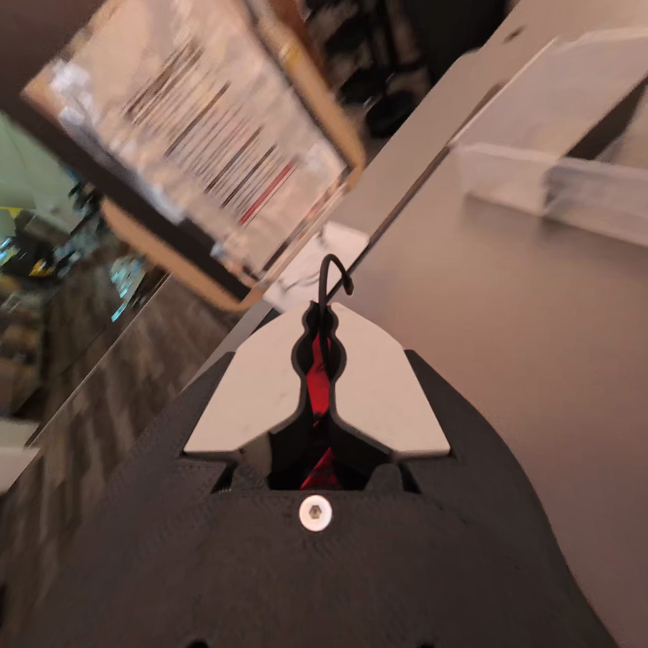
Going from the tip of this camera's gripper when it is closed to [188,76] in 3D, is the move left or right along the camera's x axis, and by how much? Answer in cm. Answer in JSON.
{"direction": "left", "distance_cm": 16.1}

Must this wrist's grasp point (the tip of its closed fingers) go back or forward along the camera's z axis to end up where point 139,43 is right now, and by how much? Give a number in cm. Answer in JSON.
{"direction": "forward", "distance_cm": 15.3}

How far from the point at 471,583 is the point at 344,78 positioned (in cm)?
351.4

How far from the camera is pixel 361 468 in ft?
0.235

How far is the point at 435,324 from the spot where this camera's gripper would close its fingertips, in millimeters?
320

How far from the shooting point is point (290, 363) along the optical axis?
8.9 cm

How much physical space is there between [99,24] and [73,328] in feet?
13.425

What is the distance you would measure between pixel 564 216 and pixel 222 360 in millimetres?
501

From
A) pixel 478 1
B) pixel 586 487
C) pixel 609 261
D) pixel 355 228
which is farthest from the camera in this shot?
pixel 478 1

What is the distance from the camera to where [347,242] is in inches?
22.75

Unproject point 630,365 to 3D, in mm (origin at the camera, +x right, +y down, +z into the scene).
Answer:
(331, 45, 294)

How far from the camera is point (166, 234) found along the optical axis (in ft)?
1.198

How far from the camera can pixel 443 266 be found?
451mm

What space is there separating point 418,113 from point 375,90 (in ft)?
6.478

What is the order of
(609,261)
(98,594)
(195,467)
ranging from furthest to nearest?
(609,261)
(195,467)
(98,594)

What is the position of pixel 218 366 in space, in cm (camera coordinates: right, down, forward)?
(-3.5, 1.4, 8.9)

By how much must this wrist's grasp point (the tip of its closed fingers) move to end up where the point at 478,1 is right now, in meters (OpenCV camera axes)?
(0.456, -0.942, 0.658)

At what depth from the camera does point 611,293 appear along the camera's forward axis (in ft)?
1.079

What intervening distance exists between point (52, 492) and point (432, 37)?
3275 mm

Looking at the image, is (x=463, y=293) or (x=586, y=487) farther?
(x=463, y=293)

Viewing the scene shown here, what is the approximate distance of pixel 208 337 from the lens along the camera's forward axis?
6.192ft

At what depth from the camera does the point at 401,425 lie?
0.229 ft

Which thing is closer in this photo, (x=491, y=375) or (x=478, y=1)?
(x=491, y=375)

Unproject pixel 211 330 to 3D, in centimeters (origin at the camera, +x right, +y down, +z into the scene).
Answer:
(-78.3, 4.6, 189.6)

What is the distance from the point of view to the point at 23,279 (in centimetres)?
414.5

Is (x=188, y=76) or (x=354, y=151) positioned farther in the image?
(x=354, y=151)

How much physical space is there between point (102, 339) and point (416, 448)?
11.490 ft
